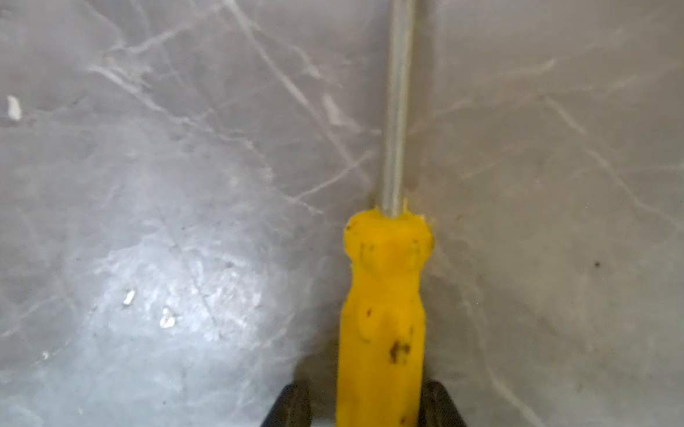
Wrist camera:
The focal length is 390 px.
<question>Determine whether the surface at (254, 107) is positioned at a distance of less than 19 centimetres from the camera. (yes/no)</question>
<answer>yes</answer>
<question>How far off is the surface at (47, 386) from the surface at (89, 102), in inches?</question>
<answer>roughly 2.6 inches</answer>
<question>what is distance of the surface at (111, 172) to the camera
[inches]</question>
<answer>roughly 3.2 inches</answer>
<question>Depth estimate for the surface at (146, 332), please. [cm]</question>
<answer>roughly 9.4 centimetres</answer>
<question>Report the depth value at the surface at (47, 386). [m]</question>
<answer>roughly 0.099 metres</answer>
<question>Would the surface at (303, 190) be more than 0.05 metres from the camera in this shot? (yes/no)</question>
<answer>yes</answer>
